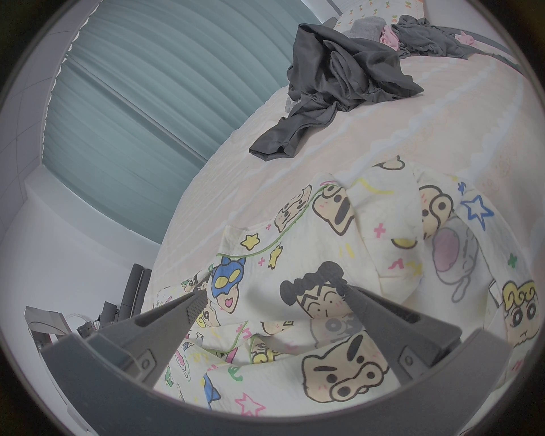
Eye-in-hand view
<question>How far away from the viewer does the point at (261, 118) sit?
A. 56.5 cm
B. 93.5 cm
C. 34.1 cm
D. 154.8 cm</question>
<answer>A</answer>
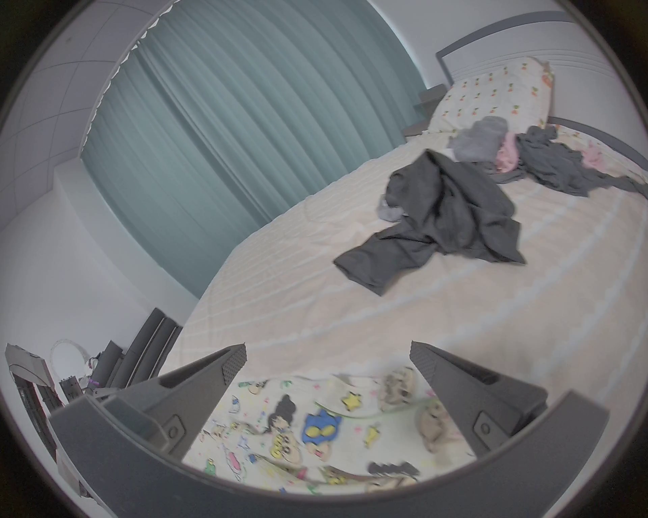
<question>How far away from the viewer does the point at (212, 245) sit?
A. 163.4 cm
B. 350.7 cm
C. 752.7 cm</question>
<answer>A</answer>
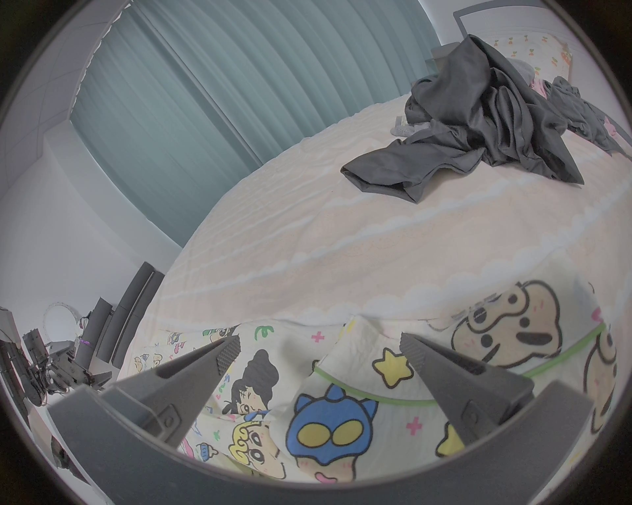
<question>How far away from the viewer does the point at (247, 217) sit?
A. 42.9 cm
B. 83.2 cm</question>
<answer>A</answer>
